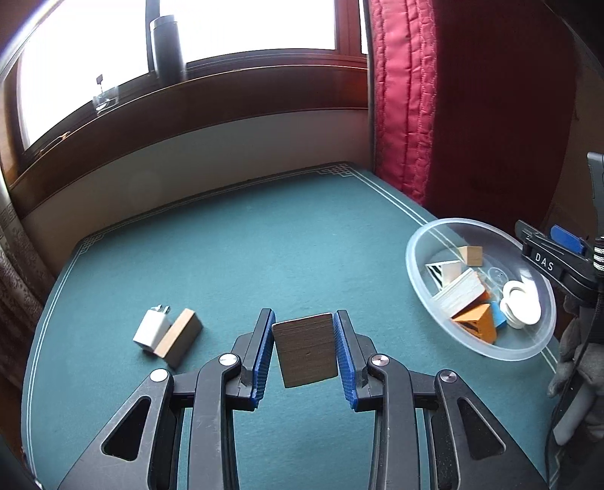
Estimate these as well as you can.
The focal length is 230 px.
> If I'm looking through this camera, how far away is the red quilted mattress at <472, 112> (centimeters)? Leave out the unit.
26.3
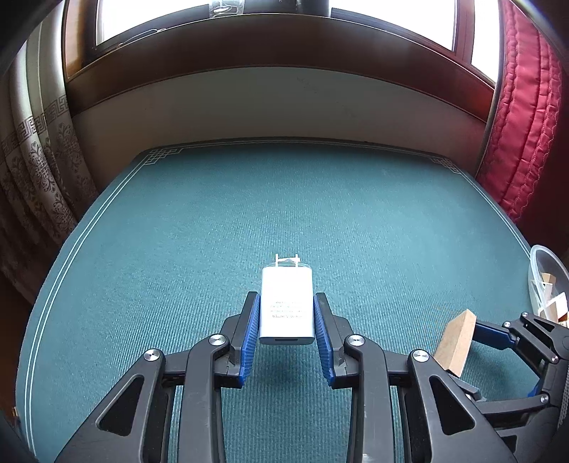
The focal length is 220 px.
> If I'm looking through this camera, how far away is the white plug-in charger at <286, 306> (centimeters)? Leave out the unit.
11.1
